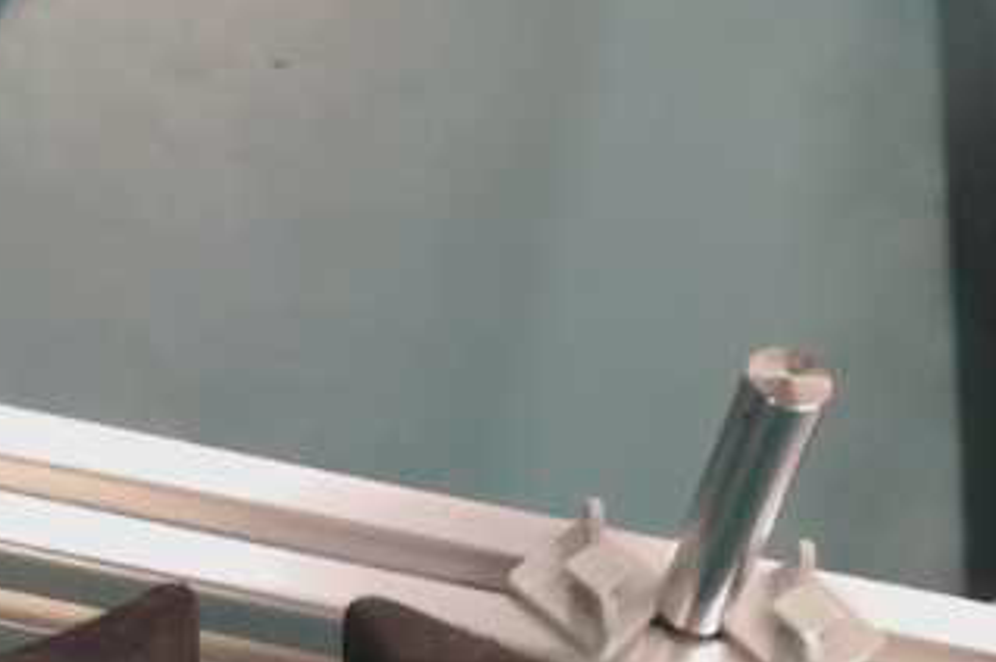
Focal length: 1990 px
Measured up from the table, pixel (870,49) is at 0.0 cm.
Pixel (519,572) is 3.0 cm above the table.
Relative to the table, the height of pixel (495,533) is 2.7 cm.
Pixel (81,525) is 2.4 cm above the table.
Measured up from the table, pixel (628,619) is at 3.0 cm.
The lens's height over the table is 26.4 cm.
